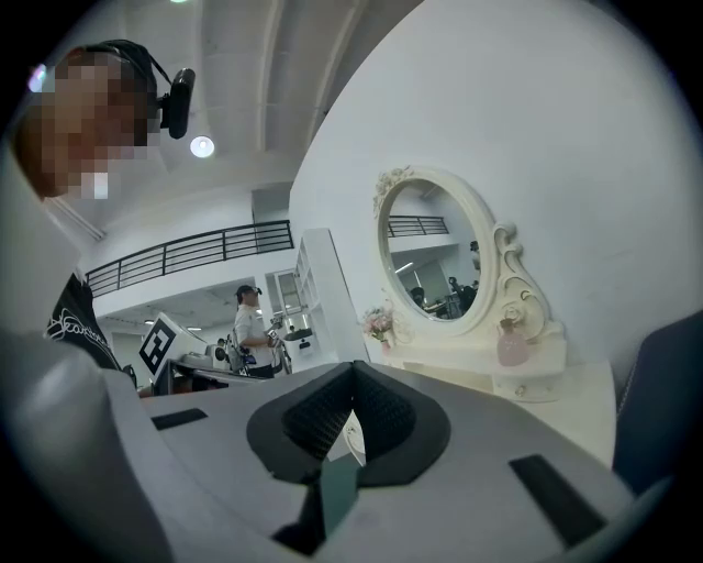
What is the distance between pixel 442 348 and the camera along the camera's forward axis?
580 mm

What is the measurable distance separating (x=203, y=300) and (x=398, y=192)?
4.88 m

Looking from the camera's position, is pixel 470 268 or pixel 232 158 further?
pixel 232 158

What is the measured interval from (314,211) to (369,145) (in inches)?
46.49

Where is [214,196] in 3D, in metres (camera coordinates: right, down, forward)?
(-3.556, -2.214, 3.314)

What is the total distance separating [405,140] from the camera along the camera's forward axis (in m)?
0.53

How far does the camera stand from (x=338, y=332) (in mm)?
1243

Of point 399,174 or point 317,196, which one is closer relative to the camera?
point 399,174

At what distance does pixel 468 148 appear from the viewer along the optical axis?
0.35 m

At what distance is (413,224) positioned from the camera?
640mm

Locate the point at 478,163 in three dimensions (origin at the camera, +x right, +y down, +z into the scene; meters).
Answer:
(0.357, -0.333, 0.340)

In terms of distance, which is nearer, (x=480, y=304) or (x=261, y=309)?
(x=480, y=304)

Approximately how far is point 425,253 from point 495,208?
306mm

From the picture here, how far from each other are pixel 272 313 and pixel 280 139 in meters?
4.71

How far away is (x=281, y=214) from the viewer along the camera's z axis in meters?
4.05

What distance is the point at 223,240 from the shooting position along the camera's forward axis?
305.8 centimetres

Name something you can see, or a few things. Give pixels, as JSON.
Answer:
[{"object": "jar", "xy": [512, 343]}]

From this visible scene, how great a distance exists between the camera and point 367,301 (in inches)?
44.27
